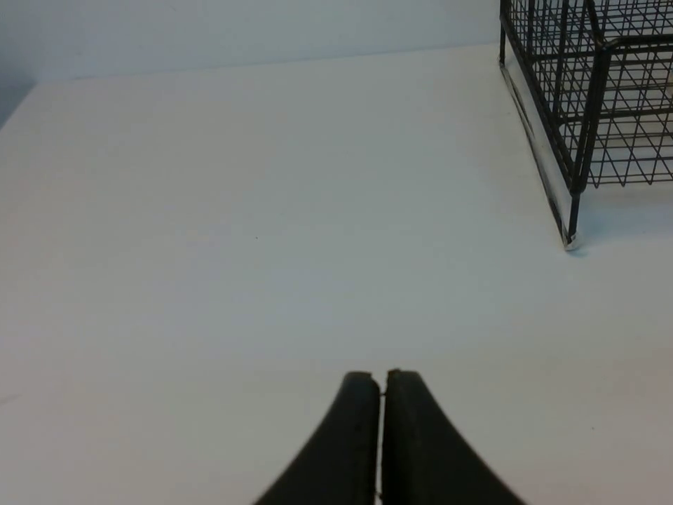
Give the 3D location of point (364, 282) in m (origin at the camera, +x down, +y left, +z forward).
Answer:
(0.017, -0.015, 0.352)

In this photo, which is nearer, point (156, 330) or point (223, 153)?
point (156, 330)

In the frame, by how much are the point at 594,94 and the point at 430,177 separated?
0.146 meters

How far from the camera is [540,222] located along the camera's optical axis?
1.233 feet

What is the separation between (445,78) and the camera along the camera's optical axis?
0.525 meters

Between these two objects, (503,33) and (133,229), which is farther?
(503,33)

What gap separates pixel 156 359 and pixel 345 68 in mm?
332

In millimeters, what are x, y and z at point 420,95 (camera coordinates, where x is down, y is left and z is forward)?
(-127, -67, 508)

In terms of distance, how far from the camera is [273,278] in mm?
361

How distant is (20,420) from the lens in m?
0.304

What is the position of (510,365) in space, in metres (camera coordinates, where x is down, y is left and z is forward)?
(0.054, -0.083, 0.298)

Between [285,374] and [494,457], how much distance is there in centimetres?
10.5

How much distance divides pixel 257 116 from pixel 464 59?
0.189 m

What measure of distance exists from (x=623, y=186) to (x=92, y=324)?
325mm

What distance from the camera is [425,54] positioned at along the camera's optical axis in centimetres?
56.6

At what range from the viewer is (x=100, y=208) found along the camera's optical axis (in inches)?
16.93

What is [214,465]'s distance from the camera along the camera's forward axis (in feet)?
0.901

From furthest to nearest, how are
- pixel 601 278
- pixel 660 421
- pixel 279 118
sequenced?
1. pixel 279 118
2. pixel 601 278
3. pixel 660 421

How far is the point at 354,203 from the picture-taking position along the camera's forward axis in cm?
40.8

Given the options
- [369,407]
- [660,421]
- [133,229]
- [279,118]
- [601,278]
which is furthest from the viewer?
[279,118]

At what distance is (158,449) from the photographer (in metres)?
0.284

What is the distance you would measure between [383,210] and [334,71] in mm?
205

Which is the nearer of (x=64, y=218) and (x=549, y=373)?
(x=549, y=373)
